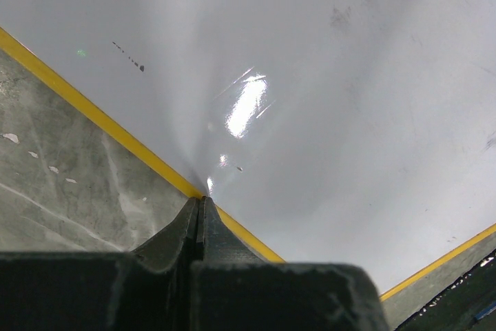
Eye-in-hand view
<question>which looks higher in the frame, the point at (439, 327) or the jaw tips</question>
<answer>the jaw tips</answer>
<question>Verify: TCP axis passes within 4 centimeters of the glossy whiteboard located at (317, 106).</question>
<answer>no</answer>
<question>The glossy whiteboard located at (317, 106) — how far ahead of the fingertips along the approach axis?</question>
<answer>29 millimeters</answer>
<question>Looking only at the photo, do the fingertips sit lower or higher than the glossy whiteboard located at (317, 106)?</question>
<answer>lower</answer>
